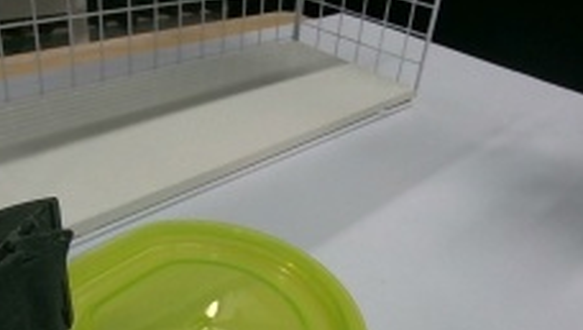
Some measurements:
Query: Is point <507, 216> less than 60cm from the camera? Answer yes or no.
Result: yes
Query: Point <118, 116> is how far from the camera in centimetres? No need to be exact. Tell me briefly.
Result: The camera is 40cm from point <118, 116>.
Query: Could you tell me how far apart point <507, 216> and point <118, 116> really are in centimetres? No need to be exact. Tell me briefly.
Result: Around 28cm, point to point.
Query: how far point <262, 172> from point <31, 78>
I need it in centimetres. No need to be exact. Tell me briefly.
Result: Close to 20cm.
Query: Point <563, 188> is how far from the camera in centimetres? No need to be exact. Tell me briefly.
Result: It's about 42cm away.
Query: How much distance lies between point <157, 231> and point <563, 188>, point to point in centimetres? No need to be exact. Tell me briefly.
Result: 34cm
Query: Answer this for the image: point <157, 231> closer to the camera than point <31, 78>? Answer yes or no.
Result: yes
